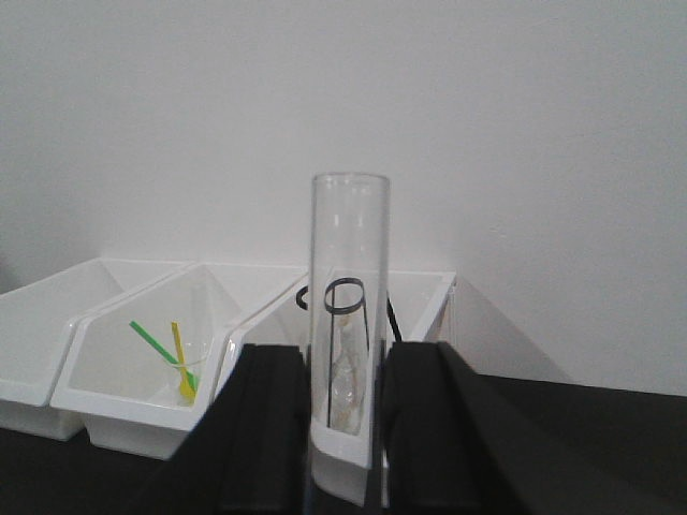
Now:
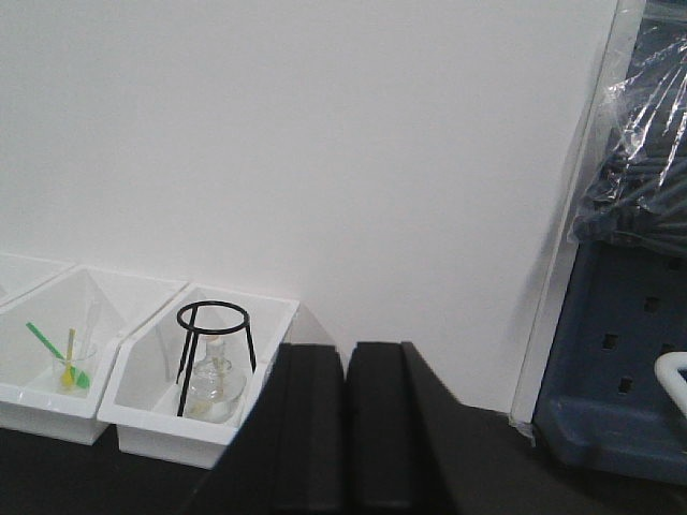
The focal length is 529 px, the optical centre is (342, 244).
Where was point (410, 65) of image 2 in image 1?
out of view
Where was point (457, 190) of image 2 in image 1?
[674, 71]
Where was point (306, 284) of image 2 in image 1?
[461, 249]
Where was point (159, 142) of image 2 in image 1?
[259, 99]
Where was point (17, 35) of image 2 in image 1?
[103, 14]
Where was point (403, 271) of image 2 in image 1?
[601, 210]
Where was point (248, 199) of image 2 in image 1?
[371, 147]
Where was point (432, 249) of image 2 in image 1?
[644, 169]
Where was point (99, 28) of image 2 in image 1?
out of view
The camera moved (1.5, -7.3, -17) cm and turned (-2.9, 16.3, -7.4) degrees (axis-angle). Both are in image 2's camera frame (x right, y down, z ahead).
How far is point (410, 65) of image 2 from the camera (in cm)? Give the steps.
In image 1: out of view, so can't triangulate
Depth ≈ 63.6 cm
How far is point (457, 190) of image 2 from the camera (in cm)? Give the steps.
In image 1: (674, 71)
Lens distortion: small
With the camera's turn undone = (674, 71) rotated by (2.9, -16.3, 7.4) degrees = (513, 95)
Shift in y = 95 - 190 = -95 px
Pixels from centre = 95 - 244 = -149 px
Depth = (focal length × move down - pixels from centre × move ahead) / shift = (529 × (-7.3) - (-149) × (-17)) / (-95) = (-3861.7 - 2533) / (-95) = -6394.7 / (-95) = 67.3 cm
